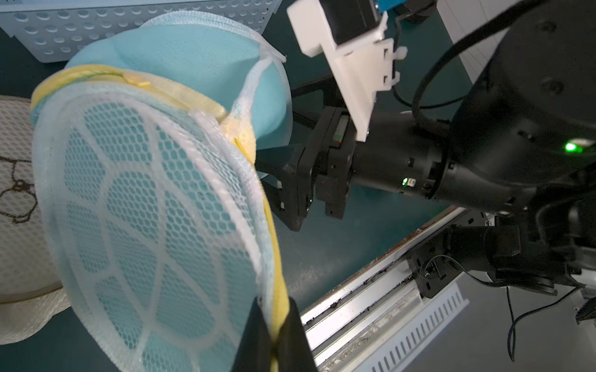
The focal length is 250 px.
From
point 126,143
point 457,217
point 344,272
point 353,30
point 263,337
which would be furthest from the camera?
point 457,217

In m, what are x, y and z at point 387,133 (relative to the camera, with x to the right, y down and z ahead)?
(0.063, -0.036, 0.183)

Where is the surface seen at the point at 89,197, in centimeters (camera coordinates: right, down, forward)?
(-10.8, 0.6, 11.9)

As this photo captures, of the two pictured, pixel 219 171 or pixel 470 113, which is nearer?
pixel 219 171

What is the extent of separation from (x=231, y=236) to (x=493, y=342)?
1.783 ft

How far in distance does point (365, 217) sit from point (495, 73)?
282 mm

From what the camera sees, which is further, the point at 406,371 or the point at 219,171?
the point at 406,371

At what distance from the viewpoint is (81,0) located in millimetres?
254

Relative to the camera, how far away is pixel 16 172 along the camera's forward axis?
0.573 ft

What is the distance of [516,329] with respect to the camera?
48.3 centimetres

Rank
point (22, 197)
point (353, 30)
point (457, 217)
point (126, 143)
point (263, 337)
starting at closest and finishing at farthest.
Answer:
1. point (263, 337)
2. point (126, 143)
3. point (353, 30)
4. point (22, 197)
5. point (457, 217)

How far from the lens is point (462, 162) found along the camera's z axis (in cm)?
15.9

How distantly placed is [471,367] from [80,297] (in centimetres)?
52.4

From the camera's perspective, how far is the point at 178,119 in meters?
0.088

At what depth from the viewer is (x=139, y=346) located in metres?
0.139

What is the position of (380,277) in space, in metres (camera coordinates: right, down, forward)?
(0.118, 0.124, 0.386)

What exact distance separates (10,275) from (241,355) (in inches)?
7.86

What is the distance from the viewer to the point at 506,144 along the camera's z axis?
127 mm

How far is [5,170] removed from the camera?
17.0cm

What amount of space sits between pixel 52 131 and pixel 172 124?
0.263 feet

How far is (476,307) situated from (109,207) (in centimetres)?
53.9

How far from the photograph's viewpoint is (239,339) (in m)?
0.100
